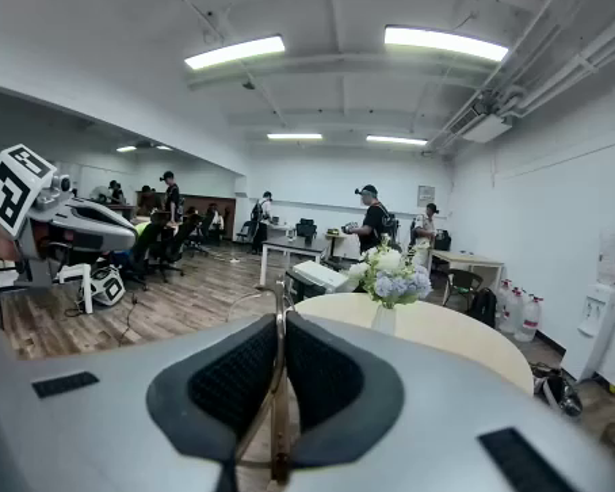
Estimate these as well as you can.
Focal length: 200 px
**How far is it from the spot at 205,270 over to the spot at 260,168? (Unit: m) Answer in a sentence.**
The direct distance between the spot at 205,270 and the spot at 260,168 works out to 3.132 m.

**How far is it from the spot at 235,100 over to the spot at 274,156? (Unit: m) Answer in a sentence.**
The direct distance between the spot at 235,100 and the spot at 274,156 works out to 1.854 m.

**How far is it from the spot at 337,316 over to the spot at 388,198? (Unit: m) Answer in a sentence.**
The direct distance between the spot at 337,316 and the spot at 388,198 works out to 4.374 m.

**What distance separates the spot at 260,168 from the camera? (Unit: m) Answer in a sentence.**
Along the camera's viewing axis, the spot at 260,168 is 4.964 m out.

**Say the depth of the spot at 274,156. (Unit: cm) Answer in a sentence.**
Along the camera's viewing axis, the spot at 274,156 is 485.5 cm out.

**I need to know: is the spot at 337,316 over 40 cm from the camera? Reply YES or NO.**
YES

